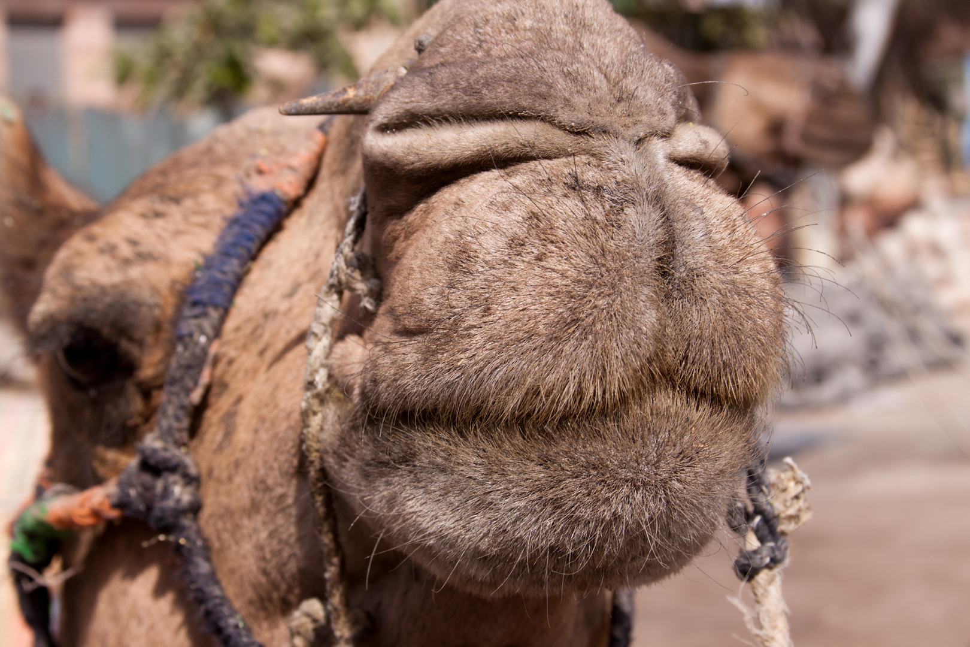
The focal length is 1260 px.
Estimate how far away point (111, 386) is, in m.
0.90
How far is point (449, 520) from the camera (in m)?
0.67
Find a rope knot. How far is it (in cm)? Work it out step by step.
Pixel: (159, 485)
Endpoints: (156, 529), (162, 440)
Size in pixels = sqrt((162 - 156)**2 + (529 - 440)**2) = 89 px
Actual size ~ 6.0 cm
Depth = focal length * actual size / size in pixels = 1260 * 6.0 / 89 = 84.9 cm
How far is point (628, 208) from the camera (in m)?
0.64
